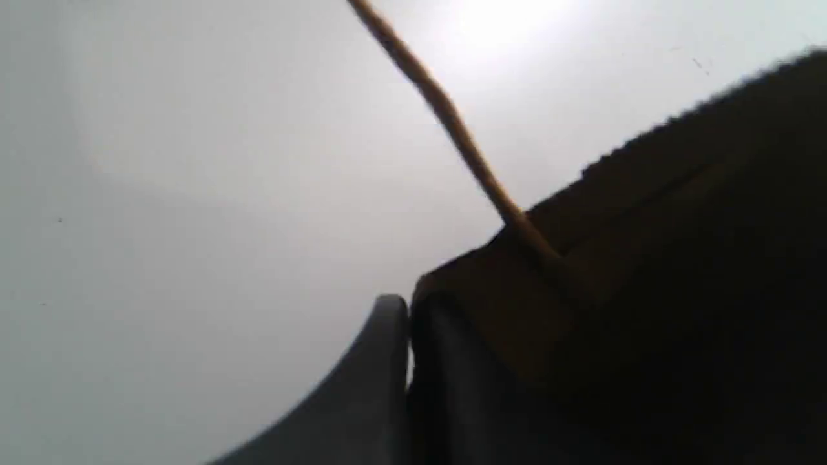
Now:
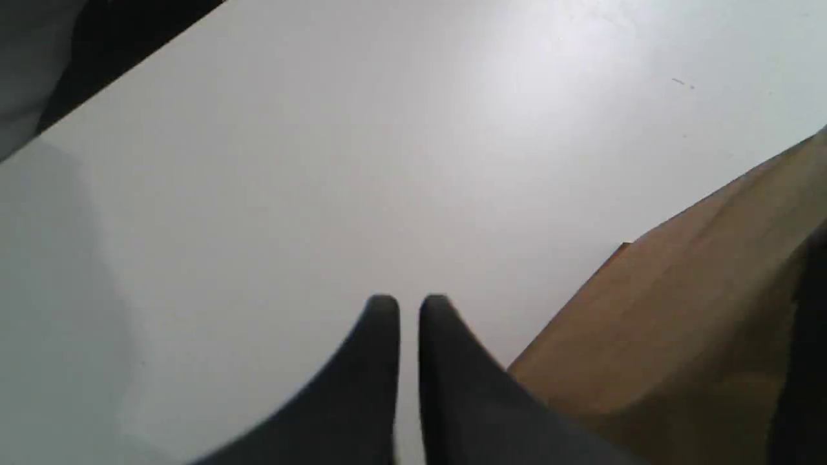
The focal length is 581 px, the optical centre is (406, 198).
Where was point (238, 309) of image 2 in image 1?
[204, 174]
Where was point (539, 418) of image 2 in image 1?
on the gripper
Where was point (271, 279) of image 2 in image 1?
[253, 149]
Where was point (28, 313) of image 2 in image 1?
out of view
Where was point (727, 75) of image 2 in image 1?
[739, 73]
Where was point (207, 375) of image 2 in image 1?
[150, 248]
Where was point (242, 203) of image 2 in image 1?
[230, 43]
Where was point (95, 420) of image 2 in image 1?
out of view
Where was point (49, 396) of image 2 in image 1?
out of view
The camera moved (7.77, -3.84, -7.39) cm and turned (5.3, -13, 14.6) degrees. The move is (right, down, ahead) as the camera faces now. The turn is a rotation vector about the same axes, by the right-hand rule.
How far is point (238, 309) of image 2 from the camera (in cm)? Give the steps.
In image 1: (204, 174)
Lens distortion: small
Corrected for the turn = (204, 174) rotated by (-5.3, 13, -14.6) degrees = (349, 260)
Shift in x = 349 - 238 = 111 px
Pixels from centre = 349 - 406 = -57 px
Depth = (focal length × move right - pixels from centre × move ahead) / shift = (581 × 7.77 - (-57) × (-7.39)) / 111 = (4514.37 - 421.23) / 111 = 4093.14 / 111 = 36.9 cm
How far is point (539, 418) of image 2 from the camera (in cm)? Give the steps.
In image 1: it moves with the camera, so can't triangulate
Estimated depth ≈ 7.3 cm
